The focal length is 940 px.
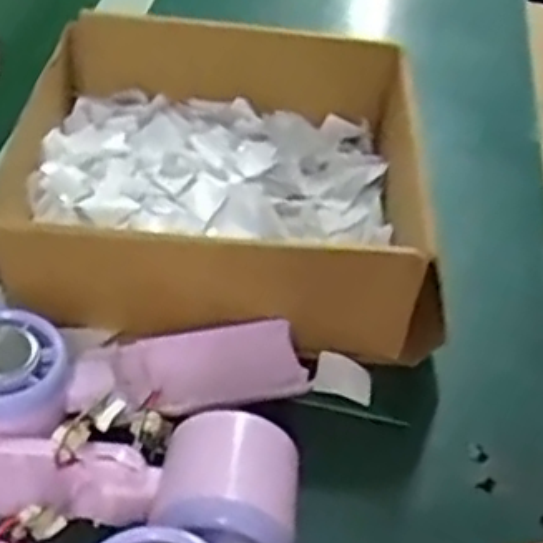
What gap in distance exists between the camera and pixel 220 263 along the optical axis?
42.8 centimetres

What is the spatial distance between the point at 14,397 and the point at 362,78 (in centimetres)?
30.4

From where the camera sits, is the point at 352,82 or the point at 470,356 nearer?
the point at 470,356

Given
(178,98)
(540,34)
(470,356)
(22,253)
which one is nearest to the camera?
(22,253)

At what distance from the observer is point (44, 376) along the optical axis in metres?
0.384

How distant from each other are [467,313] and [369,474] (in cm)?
11.1

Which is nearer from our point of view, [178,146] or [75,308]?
[75,308]

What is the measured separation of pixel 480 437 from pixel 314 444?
0.258ft

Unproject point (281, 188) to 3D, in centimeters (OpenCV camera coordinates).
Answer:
(0.6, -4.8, 54.5)

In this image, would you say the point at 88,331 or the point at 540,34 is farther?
the point at 540,34

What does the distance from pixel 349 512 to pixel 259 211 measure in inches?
6.85

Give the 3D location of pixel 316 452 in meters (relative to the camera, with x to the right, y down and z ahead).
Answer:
(0.020, 0.083, 0.429)

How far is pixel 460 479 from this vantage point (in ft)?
1.401

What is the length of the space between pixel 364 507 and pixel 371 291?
9.9 cm

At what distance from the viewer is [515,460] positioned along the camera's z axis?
43.5 centimetres

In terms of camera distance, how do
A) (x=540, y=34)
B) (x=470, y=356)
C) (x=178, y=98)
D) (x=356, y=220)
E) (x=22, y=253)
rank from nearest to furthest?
1. (x=22, y=253)
2. (x=470, y=356)
3. (x=356, y=220)
4. (x=178, y=98)
5. (x=540, y=34)

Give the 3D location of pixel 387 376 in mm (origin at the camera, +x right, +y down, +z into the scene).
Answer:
(58, 52, 470)

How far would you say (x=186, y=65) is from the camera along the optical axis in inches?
22.59

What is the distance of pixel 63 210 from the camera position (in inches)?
19.11

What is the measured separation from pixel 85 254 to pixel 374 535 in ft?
0.584

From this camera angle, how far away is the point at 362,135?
22.97 inches

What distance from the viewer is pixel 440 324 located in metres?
0.467

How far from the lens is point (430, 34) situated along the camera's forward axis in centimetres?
70.8
